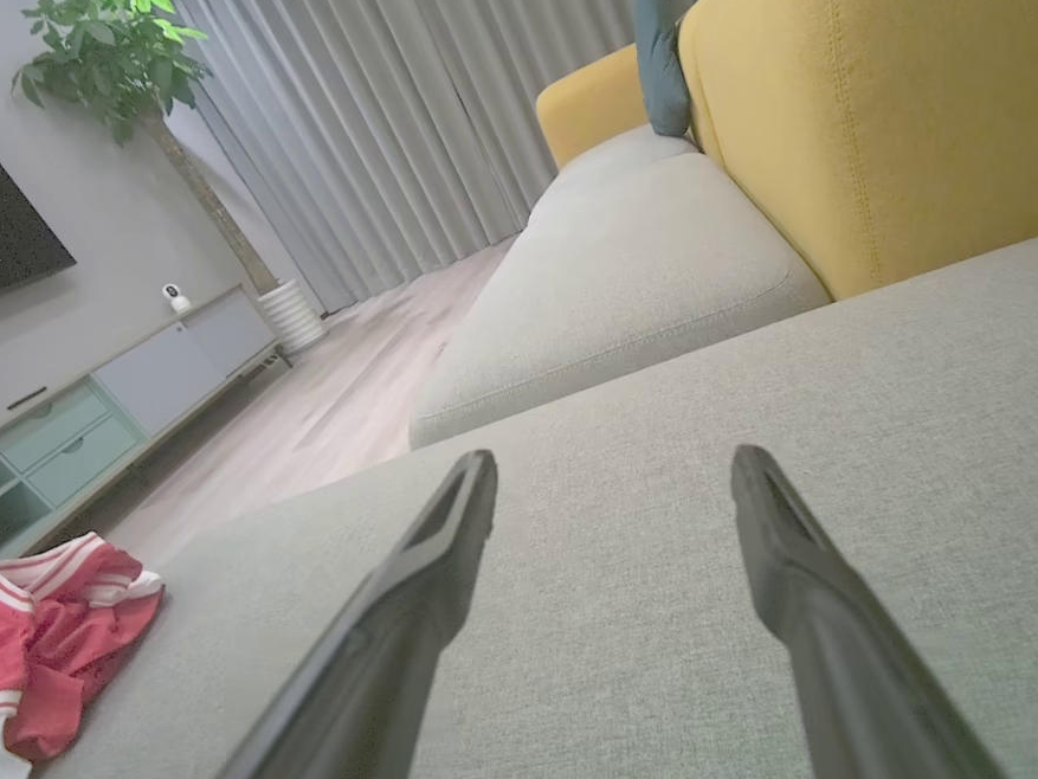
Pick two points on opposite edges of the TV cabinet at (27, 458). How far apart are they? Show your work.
True span ≈ 36.1 cm
Edges: (1, 427), (74, 515)
Span in pixels = √((74 - 1)² + (515 - 427)²) = 114 px
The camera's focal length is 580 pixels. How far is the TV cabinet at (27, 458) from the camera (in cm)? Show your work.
Depth = focal length · true span / span in pixels = 580 · 36.1 / 114 = 183.7 cm
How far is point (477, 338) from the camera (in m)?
0.851
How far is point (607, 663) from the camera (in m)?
0.260
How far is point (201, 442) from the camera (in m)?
2.584
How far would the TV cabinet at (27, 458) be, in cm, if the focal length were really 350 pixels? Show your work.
Depth = focal length · true span / span in pixels = 350 · 36.1 / 114 = 110.8 cm
